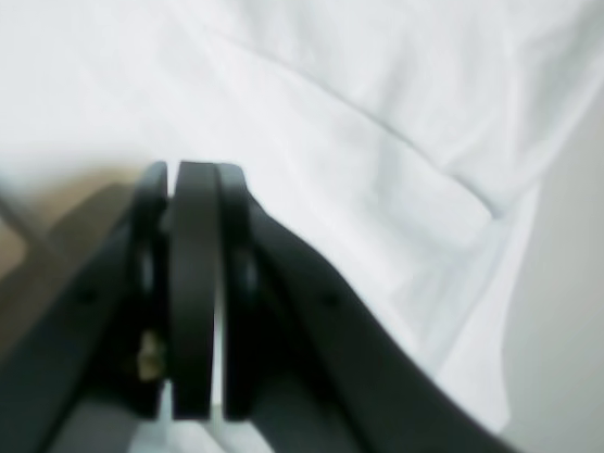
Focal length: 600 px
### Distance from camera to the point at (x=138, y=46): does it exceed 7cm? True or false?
true

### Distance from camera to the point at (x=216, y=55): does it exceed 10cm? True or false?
true

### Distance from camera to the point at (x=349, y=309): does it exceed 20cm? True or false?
false

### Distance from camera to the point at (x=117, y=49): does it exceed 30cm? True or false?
false

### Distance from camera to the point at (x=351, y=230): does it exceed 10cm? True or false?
true

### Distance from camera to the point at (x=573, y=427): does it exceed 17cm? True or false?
true

